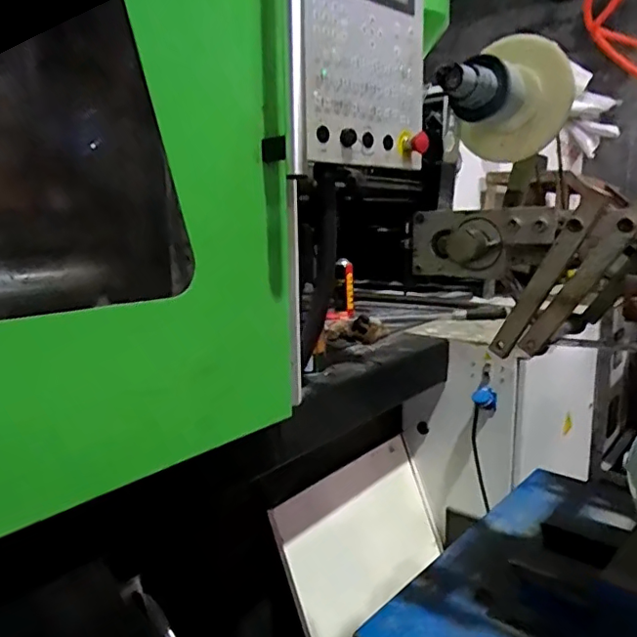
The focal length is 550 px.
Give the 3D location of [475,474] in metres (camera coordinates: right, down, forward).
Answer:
(0.409, 0.407, 1.442)

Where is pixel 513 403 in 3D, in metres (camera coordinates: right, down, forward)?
(0.494, 0.217, 1.402)

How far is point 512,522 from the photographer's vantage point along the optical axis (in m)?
0.90

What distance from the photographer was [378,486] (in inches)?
55.49

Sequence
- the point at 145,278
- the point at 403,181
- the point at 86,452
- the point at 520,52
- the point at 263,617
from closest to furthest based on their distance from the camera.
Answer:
the point at 520,52, the point at 86,452, the point at 145,278, the point at 263,617, the point at 403,181

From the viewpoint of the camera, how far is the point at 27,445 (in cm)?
65.9

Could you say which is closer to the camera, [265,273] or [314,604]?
[265,273]

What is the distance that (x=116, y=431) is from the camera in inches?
28.42

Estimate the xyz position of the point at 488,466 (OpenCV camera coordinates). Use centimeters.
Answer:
(44.4, 38.5, 143.9)

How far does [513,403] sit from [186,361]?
37.68 inches

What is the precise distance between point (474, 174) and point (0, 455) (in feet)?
5.87

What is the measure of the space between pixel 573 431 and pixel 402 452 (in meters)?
0.55

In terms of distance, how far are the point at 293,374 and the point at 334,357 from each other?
1.413 feet

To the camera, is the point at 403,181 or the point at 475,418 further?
the point at 403,181

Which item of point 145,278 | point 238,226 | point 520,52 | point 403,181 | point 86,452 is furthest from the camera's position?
point 403,181

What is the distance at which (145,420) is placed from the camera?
2.432ft

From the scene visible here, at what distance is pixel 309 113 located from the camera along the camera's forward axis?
858 millimetres

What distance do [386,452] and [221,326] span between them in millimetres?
905

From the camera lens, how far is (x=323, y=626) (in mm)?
1165

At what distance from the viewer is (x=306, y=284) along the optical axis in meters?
1.12

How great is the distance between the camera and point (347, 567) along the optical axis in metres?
1.22

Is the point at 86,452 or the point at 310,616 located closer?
the point at 86,452

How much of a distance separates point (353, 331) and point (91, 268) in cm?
72.7
